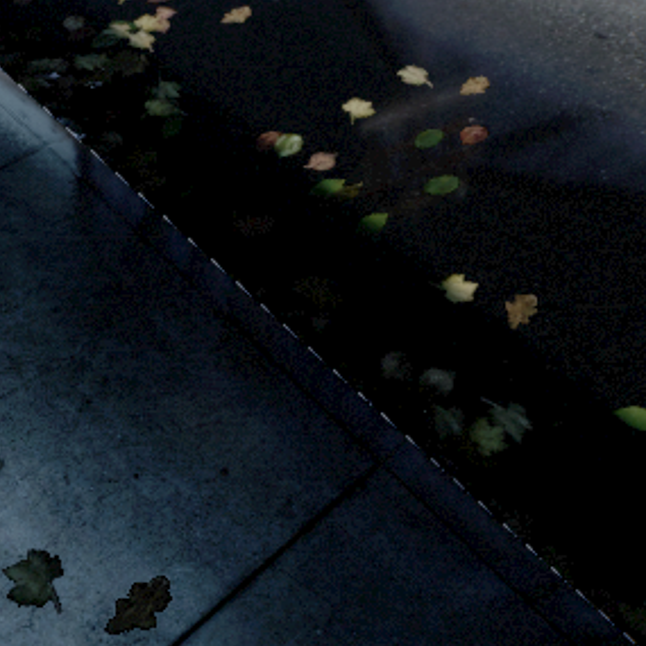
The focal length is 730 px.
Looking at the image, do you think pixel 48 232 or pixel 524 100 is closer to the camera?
pixel 48 232

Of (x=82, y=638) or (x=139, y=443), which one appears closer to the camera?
(x=82, y=638)

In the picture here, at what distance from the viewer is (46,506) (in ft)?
6.61

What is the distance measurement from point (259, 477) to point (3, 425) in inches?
31.7

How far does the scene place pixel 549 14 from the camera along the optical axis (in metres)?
4.10

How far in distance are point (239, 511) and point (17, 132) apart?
1.88m

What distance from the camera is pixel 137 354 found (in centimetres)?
234

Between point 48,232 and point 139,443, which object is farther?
point 48,232

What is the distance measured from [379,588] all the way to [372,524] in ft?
0.59

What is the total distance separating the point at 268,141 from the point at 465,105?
100cm

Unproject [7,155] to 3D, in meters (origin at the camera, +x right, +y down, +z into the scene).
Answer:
(-1.27, -0.67, 2.84)

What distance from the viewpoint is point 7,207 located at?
2676mm

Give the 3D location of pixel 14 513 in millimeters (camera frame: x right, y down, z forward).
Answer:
(-886, 546, 1995)

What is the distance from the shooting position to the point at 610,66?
385 centimetres

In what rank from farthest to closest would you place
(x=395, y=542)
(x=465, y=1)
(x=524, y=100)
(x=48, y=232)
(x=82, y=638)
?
(x=465, y=1), (x=524, y=100), (x=48, y=232), (x=395, y=542), (x=82, y=638)

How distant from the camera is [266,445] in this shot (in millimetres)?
2197

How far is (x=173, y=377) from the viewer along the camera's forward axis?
2306 mm

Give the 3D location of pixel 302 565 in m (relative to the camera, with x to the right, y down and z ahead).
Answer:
(-0.06, 0.67, 1.99)

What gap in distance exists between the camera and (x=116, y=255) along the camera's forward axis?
102 inches

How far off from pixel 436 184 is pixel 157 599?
2.10 metres

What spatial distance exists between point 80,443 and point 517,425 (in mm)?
1458

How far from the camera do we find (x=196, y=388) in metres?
2.29

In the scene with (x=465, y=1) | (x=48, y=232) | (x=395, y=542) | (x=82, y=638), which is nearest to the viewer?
(x=82, y=638)
